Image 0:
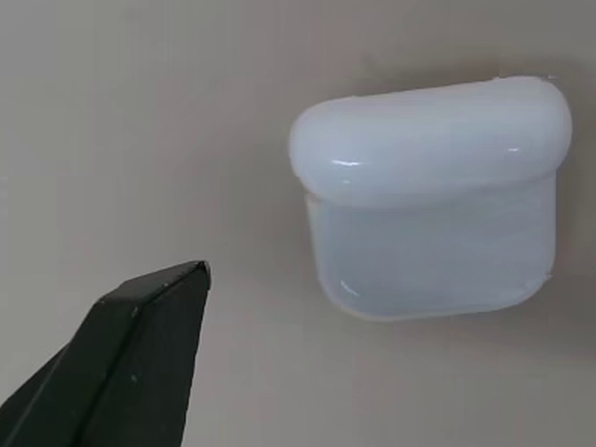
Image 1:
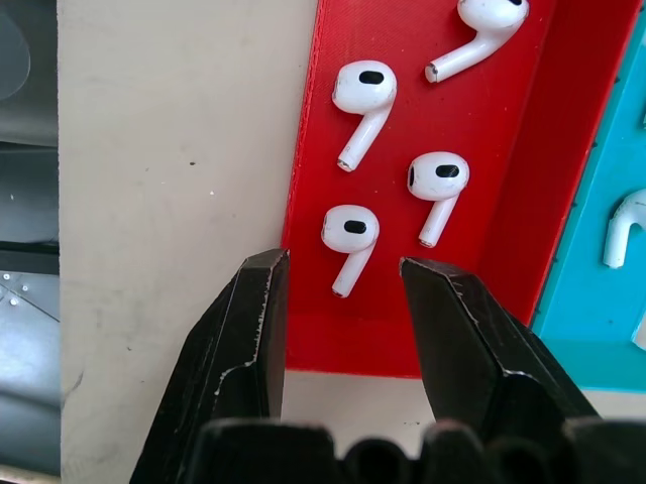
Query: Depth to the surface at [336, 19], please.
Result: 11.3 cm.
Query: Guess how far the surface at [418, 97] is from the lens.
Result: 12.2 cm.
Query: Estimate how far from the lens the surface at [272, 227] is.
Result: 13.1 cm.
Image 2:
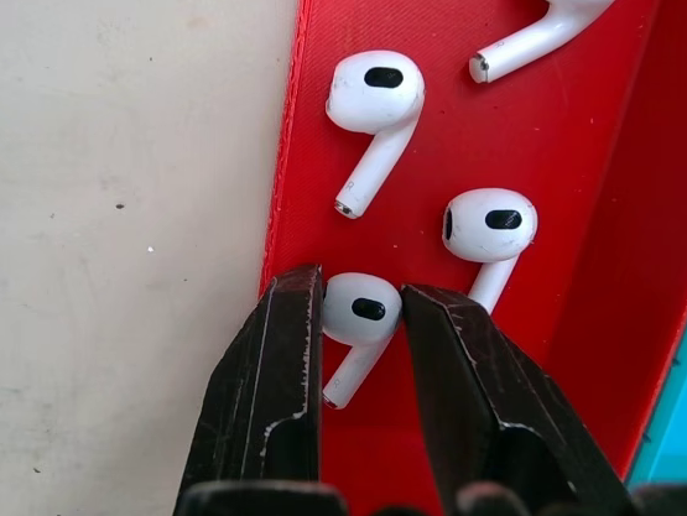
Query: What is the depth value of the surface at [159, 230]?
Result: 10.2 cm.
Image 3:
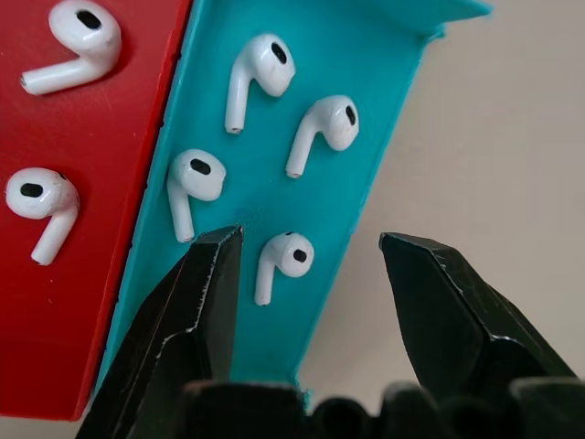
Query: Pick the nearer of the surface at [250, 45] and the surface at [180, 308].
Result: The surface at [180, 308].
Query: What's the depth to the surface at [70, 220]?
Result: 11.3 cm.
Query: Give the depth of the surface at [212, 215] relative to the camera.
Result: 12.7 cm.
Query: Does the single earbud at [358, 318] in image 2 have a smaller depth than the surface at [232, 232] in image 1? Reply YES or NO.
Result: YES.
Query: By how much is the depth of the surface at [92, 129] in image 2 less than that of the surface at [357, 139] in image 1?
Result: 2.3 cm.
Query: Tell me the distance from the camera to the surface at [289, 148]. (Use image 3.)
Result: 12.7 cm.
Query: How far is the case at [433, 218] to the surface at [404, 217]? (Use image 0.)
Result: 0.5 cm.
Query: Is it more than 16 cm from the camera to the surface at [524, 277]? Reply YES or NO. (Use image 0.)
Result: NO.
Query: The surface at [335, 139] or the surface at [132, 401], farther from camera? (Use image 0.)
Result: The surface at [335, 139].
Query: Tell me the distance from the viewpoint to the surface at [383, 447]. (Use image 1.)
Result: 5.6 cm.
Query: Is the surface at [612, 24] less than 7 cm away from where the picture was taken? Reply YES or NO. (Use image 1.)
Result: NO.
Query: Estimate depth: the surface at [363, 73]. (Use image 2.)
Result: 8.5 cm.
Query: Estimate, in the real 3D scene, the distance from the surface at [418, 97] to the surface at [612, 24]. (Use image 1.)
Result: 5.0 cm.
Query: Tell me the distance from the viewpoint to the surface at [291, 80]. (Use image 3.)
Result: 12.0 cm.
